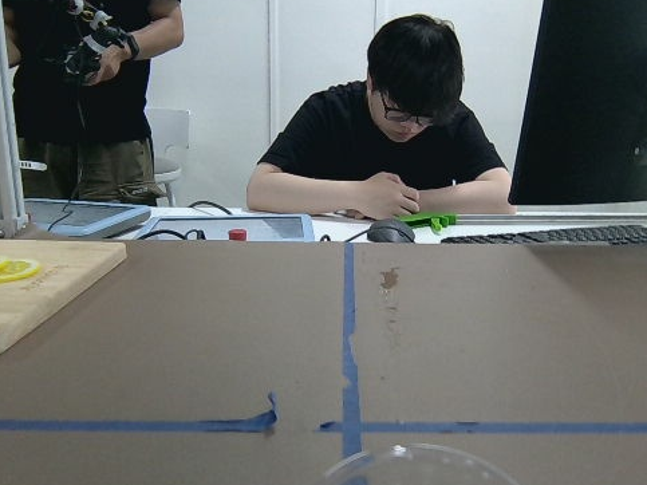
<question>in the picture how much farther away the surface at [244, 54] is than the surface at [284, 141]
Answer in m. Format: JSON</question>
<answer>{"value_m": 1.11}</answer>
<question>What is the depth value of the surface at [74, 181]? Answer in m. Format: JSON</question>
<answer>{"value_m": 1.72}</answer>
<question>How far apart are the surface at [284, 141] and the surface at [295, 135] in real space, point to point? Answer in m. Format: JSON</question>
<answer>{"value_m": 0.03}</answer>
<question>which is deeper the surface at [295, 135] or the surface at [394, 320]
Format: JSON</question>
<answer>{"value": "surface at [295, 135]"}</answer>
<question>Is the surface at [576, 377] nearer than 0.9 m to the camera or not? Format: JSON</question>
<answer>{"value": true}</answer>
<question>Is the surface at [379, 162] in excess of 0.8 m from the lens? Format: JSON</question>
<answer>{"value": true}</answer>
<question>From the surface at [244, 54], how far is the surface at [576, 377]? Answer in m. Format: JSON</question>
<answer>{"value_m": 2.33}</answer>
